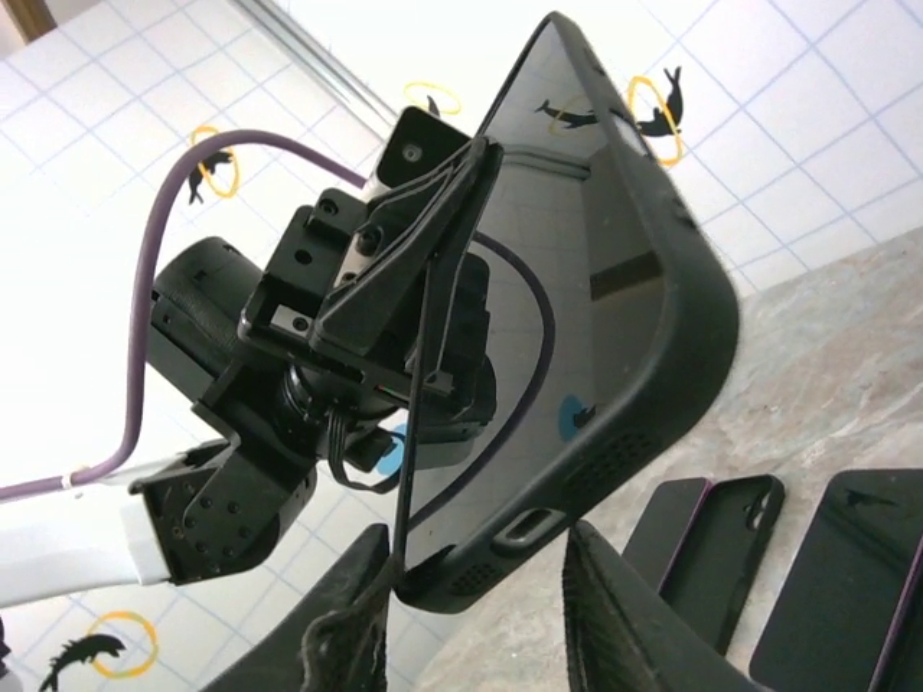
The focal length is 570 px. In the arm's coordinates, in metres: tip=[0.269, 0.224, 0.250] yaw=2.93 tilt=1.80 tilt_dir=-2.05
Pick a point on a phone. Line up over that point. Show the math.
Phone: pixel (606, 245)
Spot straight below the gripper: (479, 552)
Offset right in the image ≈ 0.049 m
Offset up in the image ≈ -0.011 m (measured in the arm's xy plane; from this camera angle, the point appears above the landing spot)
Image right, in the arm's axes = (cos(yaw), sin(yaw)) = (cos(2.93), sin(2.93)) = (-0.978, 0.210)
Image up, in the arm's axes = (-sin(yaw), cos(yaw)) = (-0.210, -0.978)
Move = offset right × image right + offset up × image up = 0.049 × (-0.978, 0.210) + (-0.011) × (-0.210, -0.978) = (-0.046, 0.021) m
Target = tip + move = (0.269, 0.224) + (-0.046, 0.021) = (0.223, 0.245) m
Distance to move = √((-0.046)² + 0.021²) = 0.051 m
Lined up before moving (within 0.02 m)? 0.051 ≥ 0.02, so no
